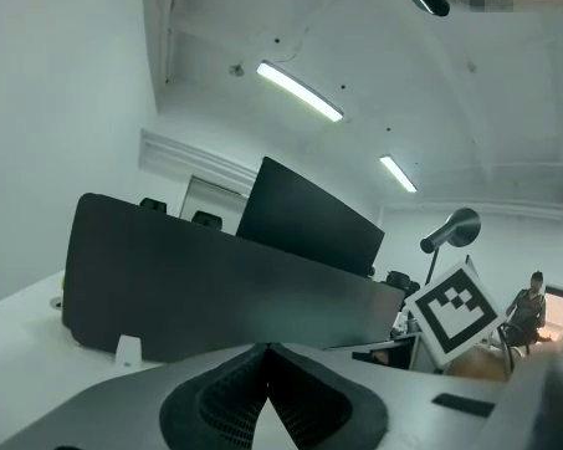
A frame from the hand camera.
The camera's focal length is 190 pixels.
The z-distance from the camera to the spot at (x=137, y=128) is 202 centimetres.
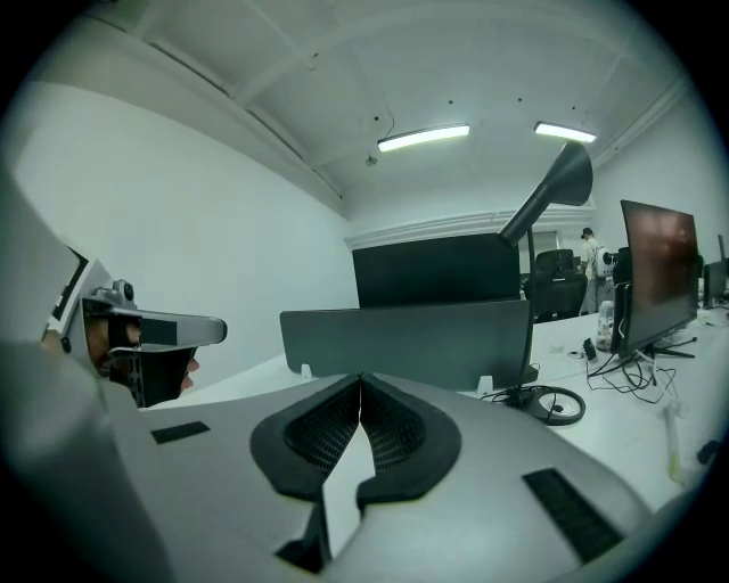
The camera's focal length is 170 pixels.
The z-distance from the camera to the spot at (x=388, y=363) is 47 centimetres.
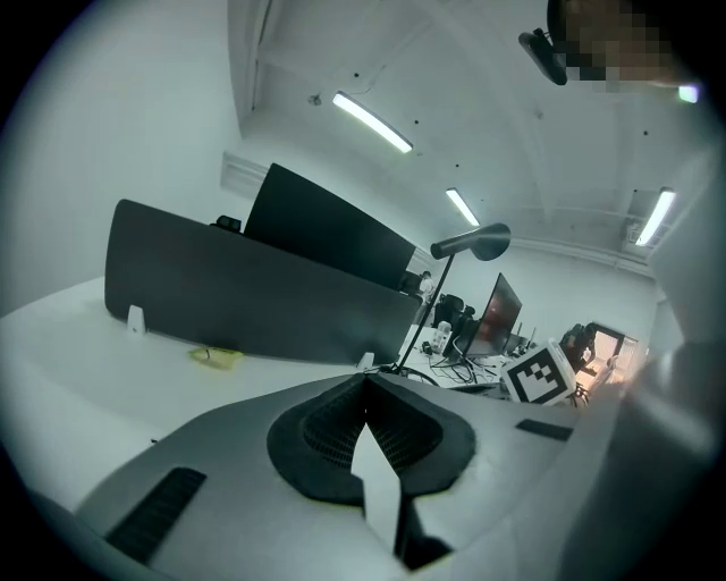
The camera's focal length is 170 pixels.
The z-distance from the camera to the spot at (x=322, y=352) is 42 centimetres.
